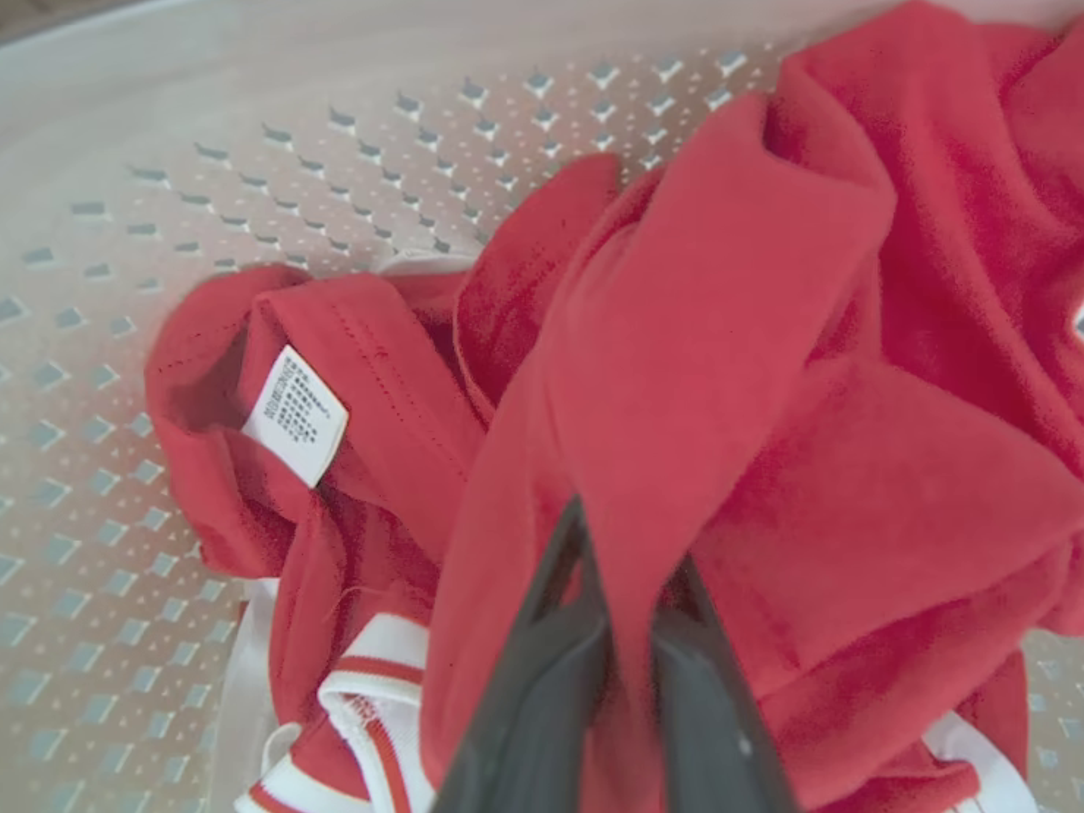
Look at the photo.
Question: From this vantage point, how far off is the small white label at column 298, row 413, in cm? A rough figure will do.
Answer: Approximately 19 cm.

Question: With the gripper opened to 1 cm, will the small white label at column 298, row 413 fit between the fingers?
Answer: Nope.

